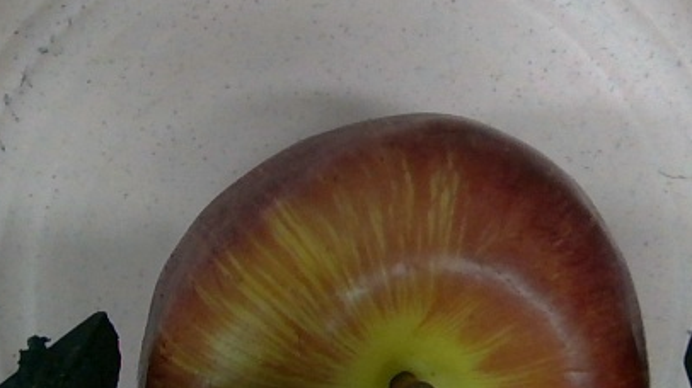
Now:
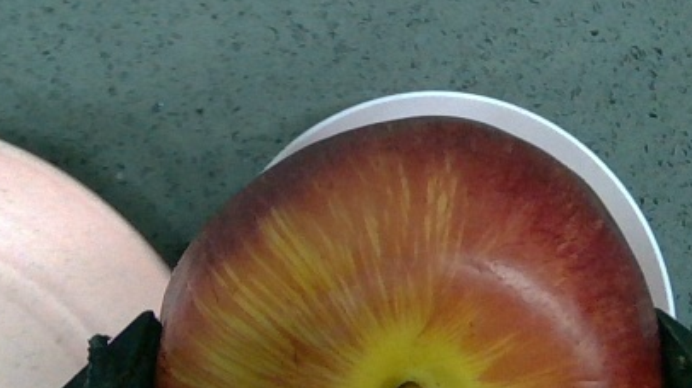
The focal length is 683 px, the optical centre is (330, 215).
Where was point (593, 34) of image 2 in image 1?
out of view
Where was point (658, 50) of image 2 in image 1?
out of view
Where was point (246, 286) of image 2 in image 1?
moved
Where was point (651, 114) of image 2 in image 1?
out of view
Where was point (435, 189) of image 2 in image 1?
moved
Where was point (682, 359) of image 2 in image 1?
on the gripper
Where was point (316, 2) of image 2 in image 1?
out of view
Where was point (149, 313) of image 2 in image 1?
on the gripper
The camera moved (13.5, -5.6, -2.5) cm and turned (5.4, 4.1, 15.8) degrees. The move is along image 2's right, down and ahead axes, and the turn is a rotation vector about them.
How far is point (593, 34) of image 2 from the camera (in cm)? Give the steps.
Match in image 1: out of view, so can't triangulate
Estimated depth ~ 24.6 cm
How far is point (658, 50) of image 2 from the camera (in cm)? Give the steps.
Match in image 1: out of view, so can't triangulate
Estimated depth ~ 24.7 cm
